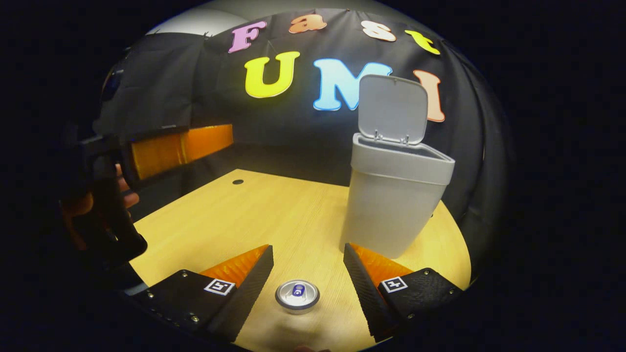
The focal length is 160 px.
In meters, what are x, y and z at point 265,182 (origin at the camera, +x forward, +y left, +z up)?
(0.660, 0.192, -0.012)

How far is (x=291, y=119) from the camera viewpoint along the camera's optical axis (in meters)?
0.628

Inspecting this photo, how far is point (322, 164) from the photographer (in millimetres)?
684

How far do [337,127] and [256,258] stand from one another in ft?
2.000

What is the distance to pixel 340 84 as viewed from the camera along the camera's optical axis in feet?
1.705

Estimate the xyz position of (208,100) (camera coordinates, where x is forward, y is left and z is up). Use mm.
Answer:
(620, 566, 496)

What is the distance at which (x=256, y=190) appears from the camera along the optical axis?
1.926 feet

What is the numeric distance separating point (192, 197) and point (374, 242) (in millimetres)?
642

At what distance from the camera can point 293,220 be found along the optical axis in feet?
1.455

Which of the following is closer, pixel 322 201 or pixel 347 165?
pixel 322 201

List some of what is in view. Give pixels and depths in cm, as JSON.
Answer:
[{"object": "wooden desktop", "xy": [254, 215], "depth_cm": 44.9}]

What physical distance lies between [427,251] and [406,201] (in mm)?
301

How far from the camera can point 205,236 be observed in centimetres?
33.2

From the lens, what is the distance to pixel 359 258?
11.1cm

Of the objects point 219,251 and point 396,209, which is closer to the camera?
point 396,209

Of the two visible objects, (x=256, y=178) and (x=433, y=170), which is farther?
(x=256, y=178)

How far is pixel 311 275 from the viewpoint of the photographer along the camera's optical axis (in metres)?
0.272

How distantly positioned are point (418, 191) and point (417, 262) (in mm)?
274
